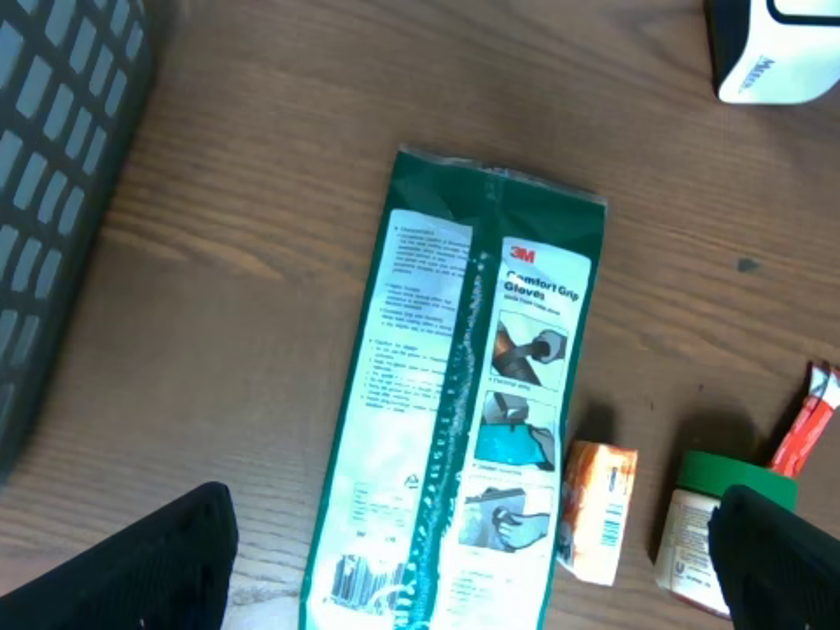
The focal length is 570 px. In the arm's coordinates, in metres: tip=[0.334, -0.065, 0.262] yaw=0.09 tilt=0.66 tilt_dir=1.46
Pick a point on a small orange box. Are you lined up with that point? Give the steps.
Small orange box: at (599, 478)
Going straight down, the gripper lands at: (404, 451)
Offset right in the image ≈ 0.110 m
Offset up in the image ≈ -0.015 m
Image right, in the arm's axes = (cos(yaw), sin(yaw)) = (cos(0.09), sin(0.09)) = (0.996, 0.090)
Image up, in the arm's axes = (-sin(yaw), cos(yaw)) = (-0.090, 0.996)
Move = offset right × image right + offset up × image up = 0.110 × (0.996, 0.090) + (-0.015) × (-0.090, 0.996) = (0.111, -0.005) m
New position = tip + move = (0.334, -0.065) + (0.111, -0.005) = (0.445, -0.070) m
Length of the move = √(0.111² + (-0.005)²) = 0.111 m
Lined up (within 0.02 m)? 0.111 ≥ 0.02, so no
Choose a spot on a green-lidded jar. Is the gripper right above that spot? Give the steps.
Green-lidded jar: at (713, 473)
Going straight down, the gripper lands at: (404, 451)
Offset right in the image ≈ 0.189 m
Offset up in the image ≈ -0.014 m
Image right, in the arm's axes = (cos(yaw), sin(yaw)) = (cos(0.09), sin(0.09)) = (0.996, 0.090)
Image up, in the arm's axes = (-sin(yaw), cos(yaw)) = (-0.090, 0.996)
Move = offset right × image right + offset up × image up = 0.189 × (0.996, 0.090) + (-0.014) × (-0.090, 0.996) = (0.190, 0.003) m
New position = tip + move = (0.334, -0.065) + (0.190, 0.003) = (0.524, -0.062) m
Length of the move = √(0.190² + 0.003²) = 0.190 m
Lined up (within 0.02 m)? 0.190 ≥ 0.02, so no
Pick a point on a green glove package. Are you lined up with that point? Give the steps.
Green glove package: at (433, 548)
Going straight down, the gripper lands at: (404, 451)
Offset right in the image ≈ 0.017 m
Offset up in the image ≈ -0.053 m
Image right, in the arm's axes = (cos(yaw), sin(yaw)) = (cos(0.09), sin(0.09)) = (0.996, 0.090)
Image up, in the arm's axes = (-sin(yaw), cos(yaw)) = (-0.090, 0.996)
Move = offset right × image right + offset up × image up = 0.017 × (0.996, 0.090) + (-0.053) × (-0.090, 0.996) = (0.022, -0.051) m
New position = tip + move = (0.334, -0.065) + (0.022, -0.051) = (0.356, -0.116) m
Length of the move = √(0.022² + (-0.051)²) = 0.056 m
Lined up (within 0.02 m)? 0.056 ≥ 0.02, so no
